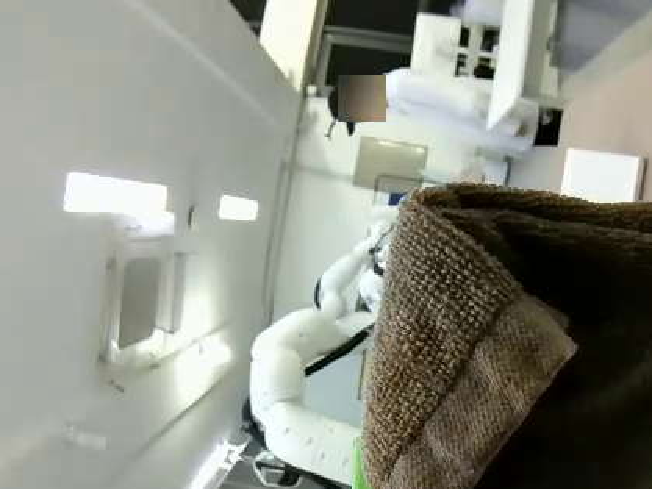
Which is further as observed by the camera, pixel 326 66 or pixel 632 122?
pixel 326 66

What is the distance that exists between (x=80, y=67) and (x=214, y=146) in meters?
1.756

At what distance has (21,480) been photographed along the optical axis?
2.122 meters

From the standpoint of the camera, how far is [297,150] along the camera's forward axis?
6.126m

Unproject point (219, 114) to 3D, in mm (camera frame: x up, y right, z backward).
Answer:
(948, -778, -4061)

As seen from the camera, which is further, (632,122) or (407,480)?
(632,122)

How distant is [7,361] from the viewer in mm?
2061

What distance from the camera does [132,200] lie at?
302.0 centimetres

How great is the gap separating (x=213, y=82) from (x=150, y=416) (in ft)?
7.489

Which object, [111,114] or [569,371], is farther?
[111,114]

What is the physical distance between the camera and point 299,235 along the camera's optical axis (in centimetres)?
609.4

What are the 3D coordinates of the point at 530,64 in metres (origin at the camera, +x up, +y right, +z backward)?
(0.641, 0.700, -1.847)

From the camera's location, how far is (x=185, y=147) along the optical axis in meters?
3.592

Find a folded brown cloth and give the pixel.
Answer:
[562,366]

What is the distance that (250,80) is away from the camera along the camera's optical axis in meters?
4.625

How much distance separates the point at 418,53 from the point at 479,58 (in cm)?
64.4

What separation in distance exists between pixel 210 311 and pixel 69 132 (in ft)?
7.430

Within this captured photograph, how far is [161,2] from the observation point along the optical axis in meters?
2.945
